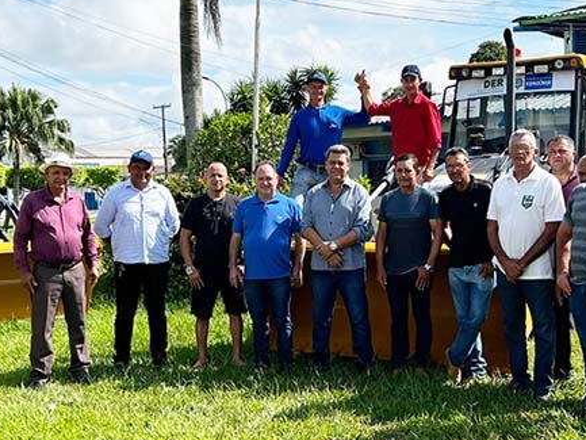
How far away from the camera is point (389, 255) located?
6.13 meters

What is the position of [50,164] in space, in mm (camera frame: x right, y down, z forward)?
(-1796, -415, 6551)

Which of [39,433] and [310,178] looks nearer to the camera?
[39,433]

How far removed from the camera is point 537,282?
17.5 ft

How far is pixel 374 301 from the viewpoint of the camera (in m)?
7.13

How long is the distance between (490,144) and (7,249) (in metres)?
5.15

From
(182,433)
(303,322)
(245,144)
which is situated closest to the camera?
(182,433)

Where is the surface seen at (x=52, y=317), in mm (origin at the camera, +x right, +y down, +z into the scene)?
(-1782, 724, 6546)

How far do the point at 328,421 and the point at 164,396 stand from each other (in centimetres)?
137

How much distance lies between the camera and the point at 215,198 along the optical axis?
688cm

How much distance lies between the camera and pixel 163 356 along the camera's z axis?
278 inches

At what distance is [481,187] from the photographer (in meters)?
5.78

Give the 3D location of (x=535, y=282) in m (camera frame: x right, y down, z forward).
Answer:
(1.54, 0.40, 5.34)

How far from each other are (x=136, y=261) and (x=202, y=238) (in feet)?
1.78

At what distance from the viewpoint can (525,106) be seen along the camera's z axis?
901cm

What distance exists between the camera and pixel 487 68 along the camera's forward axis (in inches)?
361

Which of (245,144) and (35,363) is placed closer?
(35,363)

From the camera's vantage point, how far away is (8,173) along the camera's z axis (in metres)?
44.4

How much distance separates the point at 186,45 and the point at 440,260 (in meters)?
9.25

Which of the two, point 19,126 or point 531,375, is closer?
point 531,375

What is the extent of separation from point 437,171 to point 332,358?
8.70 feet

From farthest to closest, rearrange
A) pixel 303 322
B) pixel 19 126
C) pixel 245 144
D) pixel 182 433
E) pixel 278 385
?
pixel 19 126
pixel 245 144
pixel 303 322
pixel 278 385
pixel 182 433

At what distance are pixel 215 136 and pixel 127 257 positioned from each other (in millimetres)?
12064
